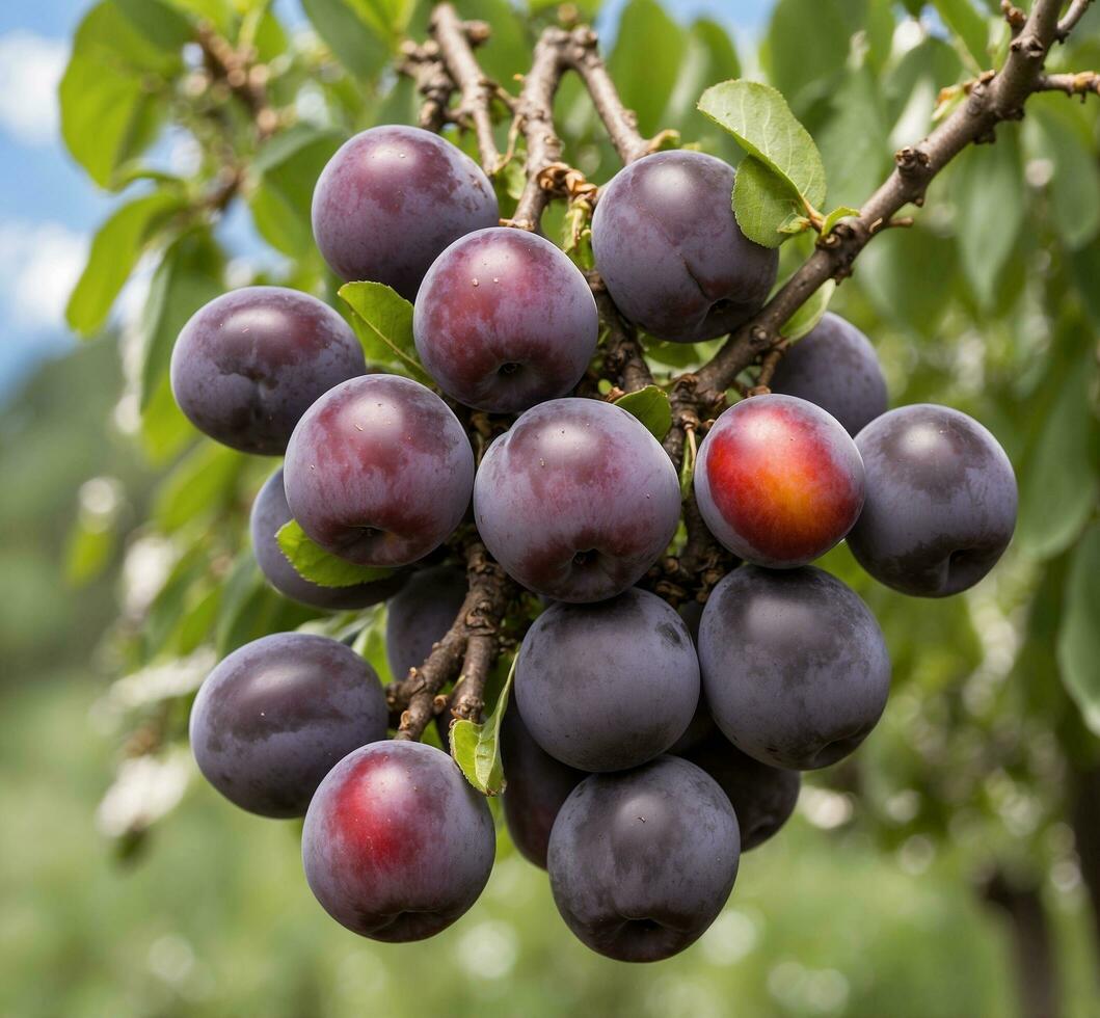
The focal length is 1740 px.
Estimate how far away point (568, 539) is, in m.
0.398
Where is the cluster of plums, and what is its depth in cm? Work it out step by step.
Pixel: (574, 536)
Edges: (403, 127), (700, 932)
Span in pixels = √((700 − 403)² + (932 − 127)²) = 858 px
Real span ≈ 20.8 cm
Distance from the camera = focal length × real span ÷ span in pixels = 1740 × 20.8 ÷ 858 = 42.2 cm
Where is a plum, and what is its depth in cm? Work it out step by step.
Pixel: (790, 665)
Edges: (741, 568), (841, 757)
Span in pixels = √((841 − 741)² + (757 − 568)²) = 214 px
Real span ≈ 5.2 cm
Distance from the camera = focal length × real span ÷ span in pixels = 1740 × 5.2 ÷ 214 = 42.3 cm
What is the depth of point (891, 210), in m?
0.456
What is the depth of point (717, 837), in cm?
41.4
